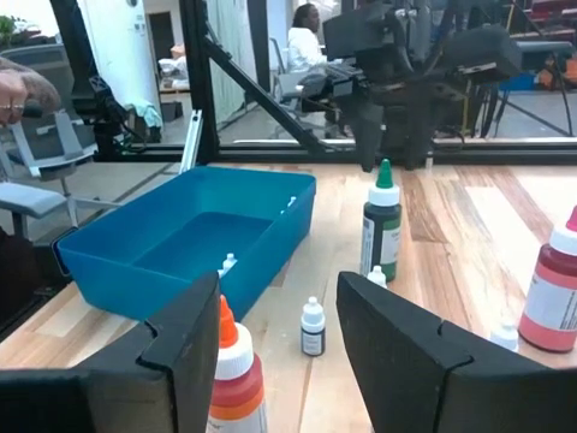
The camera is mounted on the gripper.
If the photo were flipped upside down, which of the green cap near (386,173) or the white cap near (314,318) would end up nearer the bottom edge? the green cap
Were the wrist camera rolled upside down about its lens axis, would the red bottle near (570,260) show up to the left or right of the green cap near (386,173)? left
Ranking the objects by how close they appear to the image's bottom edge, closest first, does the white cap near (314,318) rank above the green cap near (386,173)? yes
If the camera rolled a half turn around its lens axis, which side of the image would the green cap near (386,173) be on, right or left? left
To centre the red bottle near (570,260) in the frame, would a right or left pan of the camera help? right
